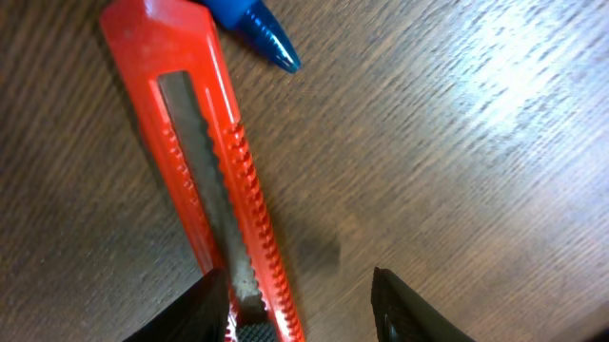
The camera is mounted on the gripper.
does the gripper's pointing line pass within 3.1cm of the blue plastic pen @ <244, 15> nope
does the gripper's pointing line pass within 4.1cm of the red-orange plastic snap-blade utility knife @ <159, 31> nope
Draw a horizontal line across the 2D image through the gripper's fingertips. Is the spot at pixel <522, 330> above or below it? below
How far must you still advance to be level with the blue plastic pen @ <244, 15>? 0.5cm
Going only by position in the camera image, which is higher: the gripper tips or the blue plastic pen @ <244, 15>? the blue plastic pen @ <244, 15>
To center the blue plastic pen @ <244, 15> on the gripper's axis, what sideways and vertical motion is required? left 1.3cm; up 7.4cm
